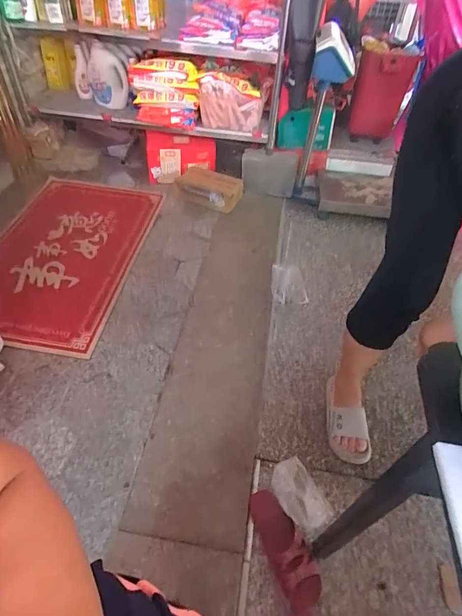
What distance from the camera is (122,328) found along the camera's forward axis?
49.79 inches

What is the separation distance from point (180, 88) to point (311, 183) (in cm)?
79.2

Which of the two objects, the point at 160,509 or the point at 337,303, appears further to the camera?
the point at 337,303

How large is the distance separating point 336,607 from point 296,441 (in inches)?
14.37

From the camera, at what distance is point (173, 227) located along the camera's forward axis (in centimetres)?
165.6

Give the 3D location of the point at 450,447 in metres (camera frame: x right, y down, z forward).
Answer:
(0.154, 0.098, 0.265)

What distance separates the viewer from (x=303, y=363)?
1.230 m

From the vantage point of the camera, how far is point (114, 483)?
936 mm

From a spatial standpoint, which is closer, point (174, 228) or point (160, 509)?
point (160, 509)

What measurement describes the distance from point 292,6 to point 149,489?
5.495ft

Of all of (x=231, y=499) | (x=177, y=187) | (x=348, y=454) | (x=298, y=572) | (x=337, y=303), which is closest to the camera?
(x=298, y=572)

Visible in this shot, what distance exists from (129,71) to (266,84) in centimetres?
59.2

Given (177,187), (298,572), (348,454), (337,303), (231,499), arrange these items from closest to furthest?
(298,572) < (231,499) < (348,454) < (337,303) < (177,187)

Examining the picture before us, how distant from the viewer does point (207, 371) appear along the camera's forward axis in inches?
45.86

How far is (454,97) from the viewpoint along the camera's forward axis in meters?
0.718

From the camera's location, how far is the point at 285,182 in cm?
184.9

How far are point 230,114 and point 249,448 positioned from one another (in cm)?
136.6

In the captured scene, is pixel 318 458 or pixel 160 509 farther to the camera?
pixel 318 458

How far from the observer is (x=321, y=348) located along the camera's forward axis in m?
1.271

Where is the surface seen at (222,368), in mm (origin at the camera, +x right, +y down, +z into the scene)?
(-25, 188, 1180)

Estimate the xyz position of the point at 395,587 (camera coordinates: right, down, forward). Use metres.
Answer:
(0.368, 0.624, 0.844)

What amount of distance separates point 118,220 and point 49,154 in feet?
2.186

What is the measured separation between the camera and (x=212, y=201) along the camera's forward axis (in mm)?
1806
